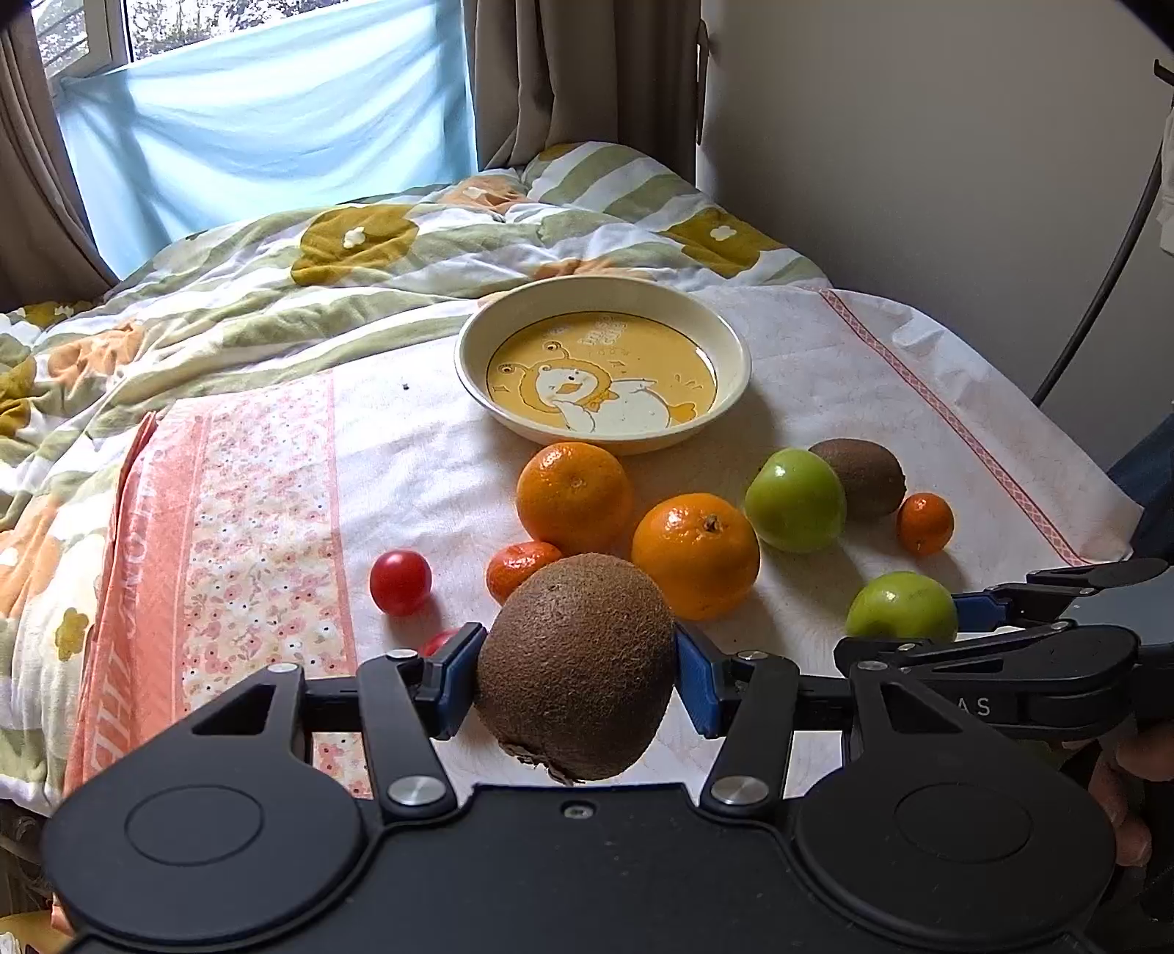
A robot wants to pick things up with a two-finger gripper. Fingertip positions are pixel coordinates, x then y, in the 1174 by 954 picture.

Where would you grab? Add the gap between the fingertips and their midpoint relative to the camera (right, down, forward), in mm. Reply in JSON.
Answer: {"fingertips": [[360, 614], [451, 569]], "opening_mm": 54, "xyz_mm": [-89, 42, 270]}

